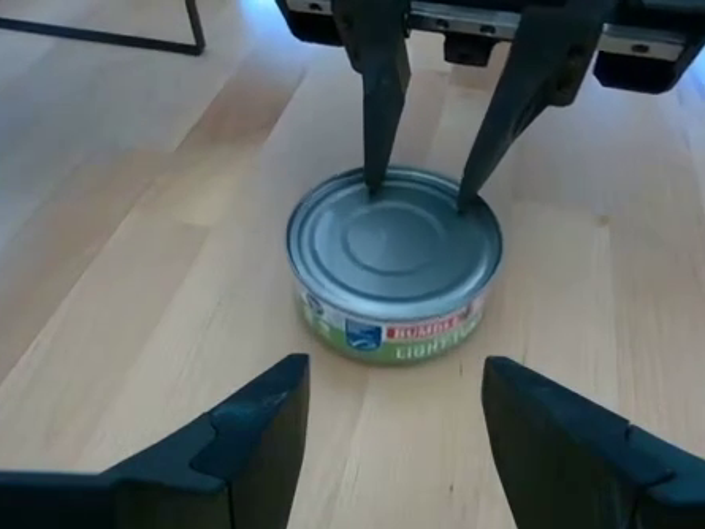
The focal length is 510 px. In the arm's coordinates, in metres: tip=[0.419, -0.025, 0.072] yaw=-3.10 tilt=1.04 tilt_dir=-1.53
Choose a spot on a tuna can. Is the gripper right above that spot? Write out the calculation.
Tuna can: pixel (395, 258)
Spot straight below the gripper: (373, 496)
Offset right in the picture ≈ 0.010 m
Offset up in the picture ≈ 0.079 m
Picture right, in the arm's axes = (cos(yaw), sin(yaw)) = (cos(-3.10), sin(-3.10)) = (-0.999, -0.042)
Picture up, in the arm's axes = (-sin(yaw), cos(yaw)) = (0.042, -0.999)
Move = offset right × picture right + offset up × picture up = 0.010 × (-0.999, -0.042) + 0.079 × (0.042, -0.999) = (-0.007, -0.079) m
New position = tip + move = (0.419, -0.025) + (-0.007, -0.079) = (0.412, -0.104) m
Distance to move = √((-0.007)² + (-0.079)²) = 0.079 m
Lined up (within 0.02 m)? 0.079 ≥ 0.02, so no
